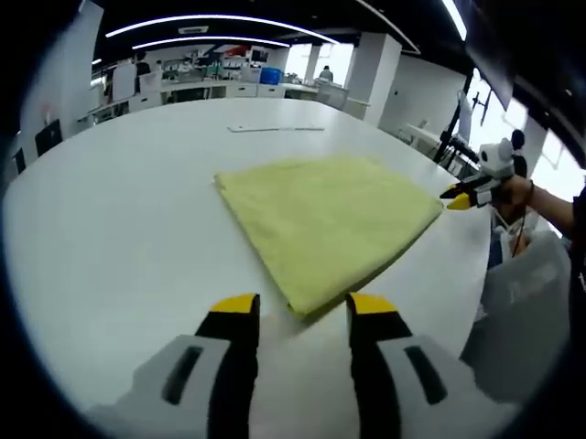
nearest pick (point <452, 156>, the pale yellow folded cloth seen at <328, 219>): The pale yellow folded cloth seen at <328, 219>
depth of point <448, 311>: 15.2 centimetres
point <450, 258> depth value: 22.2 centimetres
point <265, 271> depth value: 16.6 centimetres
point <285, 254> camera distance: 18.1 centimetres
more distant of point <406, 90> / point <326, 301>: Point <406, 90>
